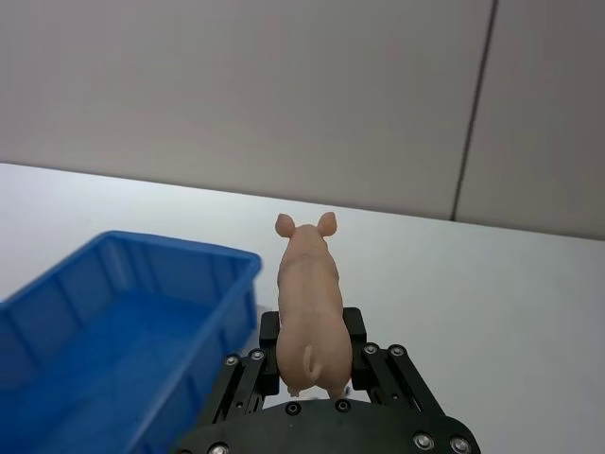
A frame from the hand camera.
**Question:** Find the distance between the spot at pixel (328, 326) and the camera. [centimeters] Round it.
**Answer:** ~15 centimeters

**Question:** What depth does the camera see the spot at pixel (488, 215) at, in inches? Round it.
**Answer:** ~19 inches

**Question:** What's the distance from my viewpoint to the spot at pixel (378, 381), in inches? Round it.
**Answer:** ~5 inches

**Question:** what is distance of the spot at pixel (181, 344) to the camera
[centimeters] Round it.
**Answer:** ~34 centimeters

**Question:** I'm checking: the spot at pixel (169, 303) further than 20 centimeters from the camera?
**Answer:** yep

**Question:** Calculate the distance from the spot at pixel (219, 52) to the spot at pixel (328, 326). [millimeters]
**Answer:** ~450 millimeters

